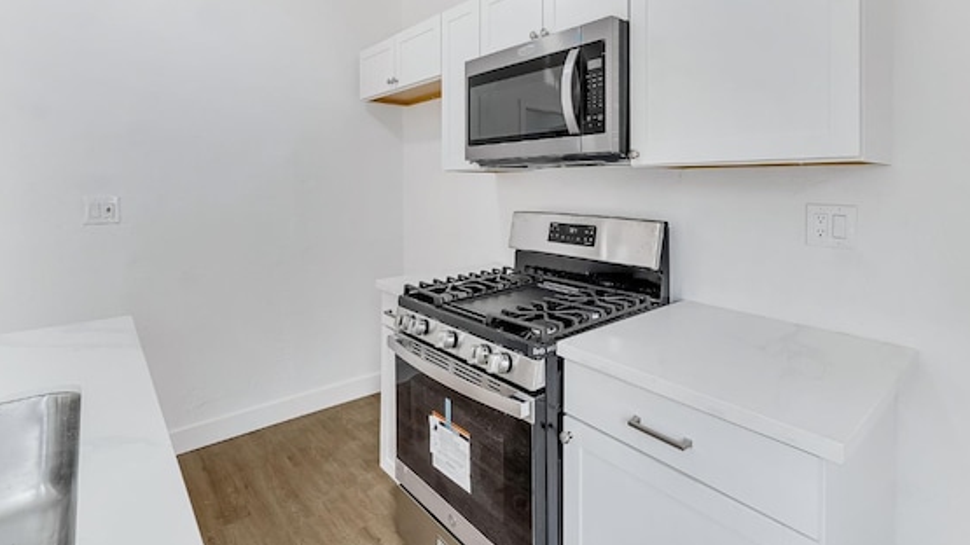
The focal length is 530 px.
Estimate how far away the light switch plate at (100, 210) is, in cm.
240.7
